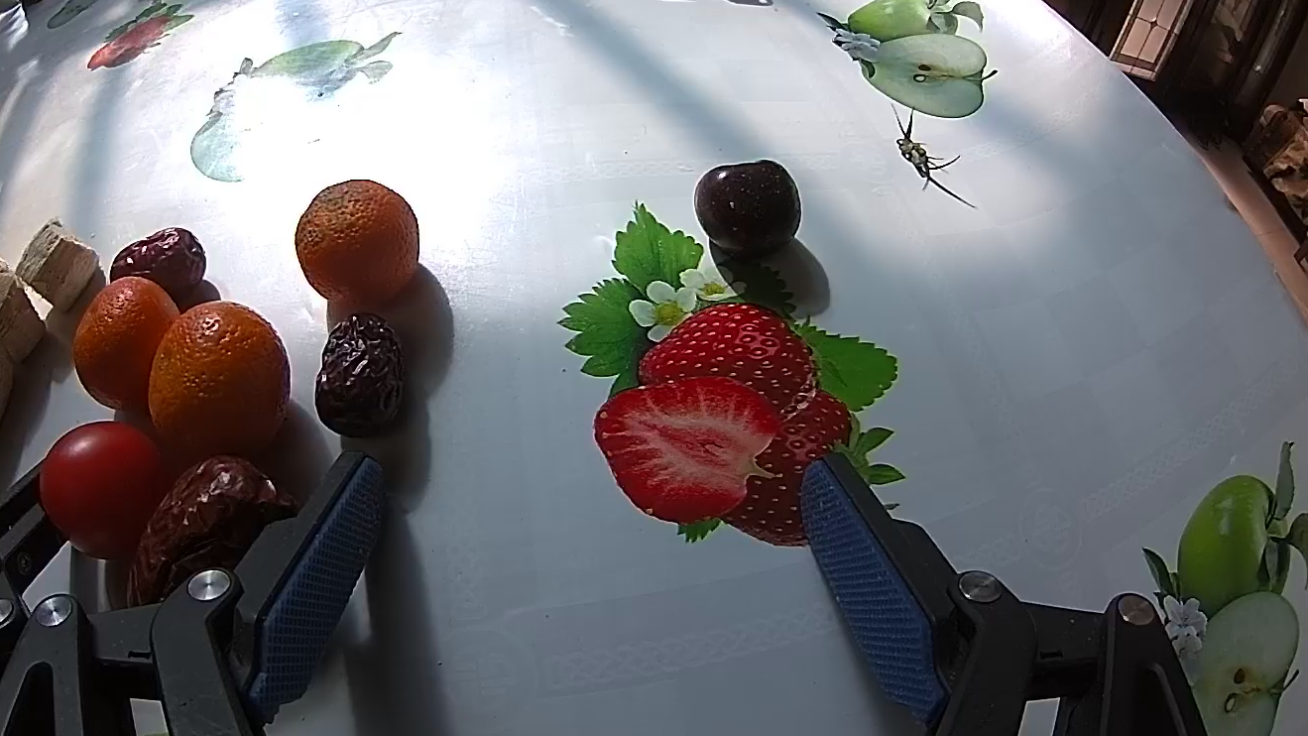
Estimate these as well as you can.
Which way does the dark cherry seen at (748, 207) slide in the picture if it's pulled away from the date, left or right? right
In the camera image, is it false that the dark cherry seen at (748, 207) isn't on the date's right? yes
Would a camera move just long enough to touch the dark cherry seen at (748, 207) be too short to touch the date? no
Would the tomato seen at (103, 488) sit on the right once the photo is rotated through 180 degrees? yes
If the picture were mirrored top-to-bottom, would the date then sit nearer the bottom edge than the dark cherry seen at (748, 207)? no
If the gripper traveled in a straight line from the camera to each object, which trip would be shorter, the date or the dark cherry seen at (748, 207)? the date
